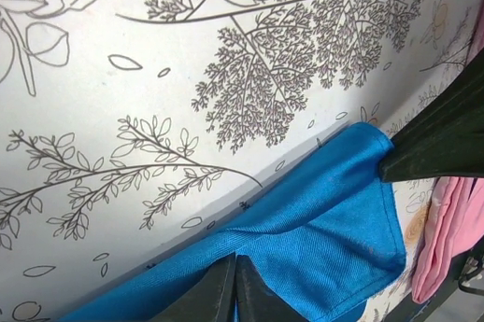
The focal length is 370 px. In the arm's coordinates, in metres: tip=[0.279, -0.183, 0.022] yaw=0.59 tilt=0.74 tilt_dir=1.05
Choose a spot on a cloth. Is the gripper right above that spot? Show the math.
Cloth: at (321, 237)
Going straight down, the gripper lands at: (225, 253)
Gap right in the picture ~ 0.049 m
Gap up in the picture ~ -0.006 m (measured parallel to the ground, though from here the point appears above the landing spot)
Picture right, in the arm's axes = (cos(yaw), sin(yaw)) = (cos(0.59), sin(0.59)) = (0.831, 0.556)
Picture up, in the arm's axes = (-sin(yaw), cos(yaw)) = (-0.556, 0.831)
Move = gap right * picture right + gap up * picture up = 0.049 * (0.831, 0.556) + (-0.006) * (-0.556, 0.831) = (0.044, 0.022) m
Goal = tip + move = (0.279, -0.183) + (0.044, 0.022) = (0.323, -0.161) m
Distance to move = sqrt(0.044**2 + 0.022**2) = 0.049 m
Lined up (within 0.02 m)? 0.049 >= 0.02, so no
